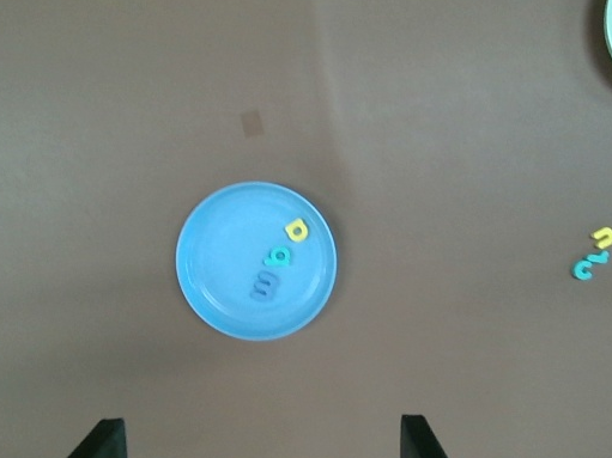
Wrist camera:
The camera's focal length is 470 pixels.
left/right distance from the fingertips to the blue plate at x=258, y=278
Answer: 3.7 centimetres left
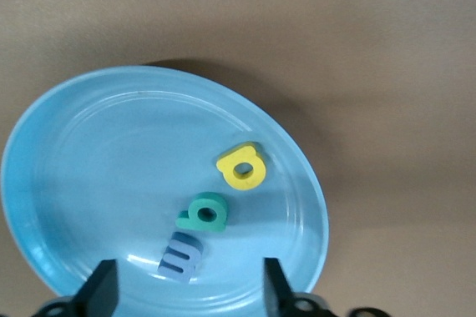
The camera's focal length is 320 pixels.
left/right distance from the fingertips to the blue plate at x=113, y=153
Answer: 5.0 centimetres left
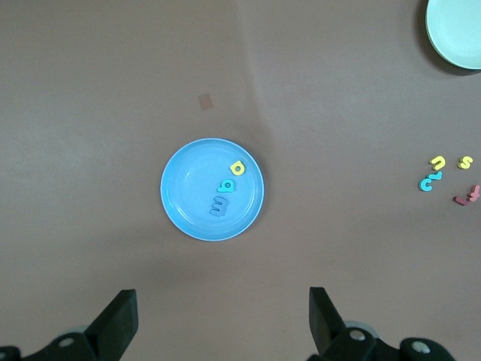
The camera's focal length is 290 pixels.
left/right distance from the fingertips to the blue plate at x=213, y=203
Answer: 4.9 centimetres left
